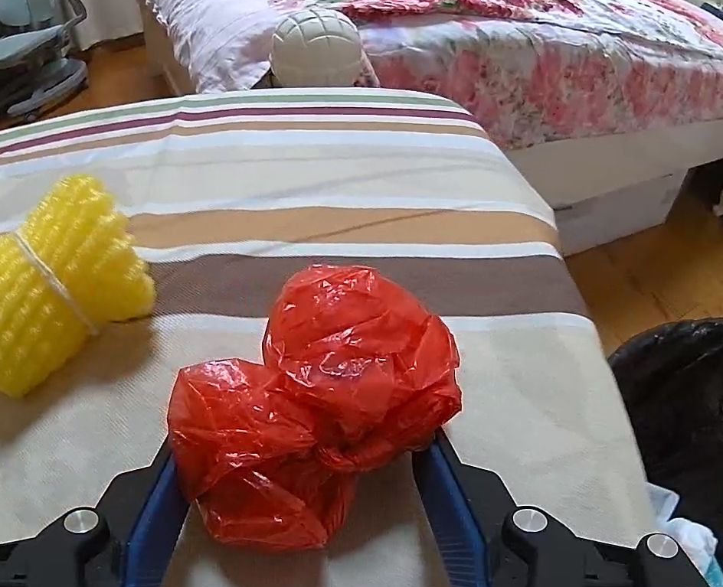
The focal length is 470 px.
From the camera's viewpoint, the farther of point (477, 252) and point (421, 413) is point (477, 252).
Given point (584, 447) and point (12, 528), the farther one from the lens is point (584, 447).
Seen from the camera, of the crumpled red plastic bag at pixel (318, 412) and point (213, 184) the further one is point (213, 184).
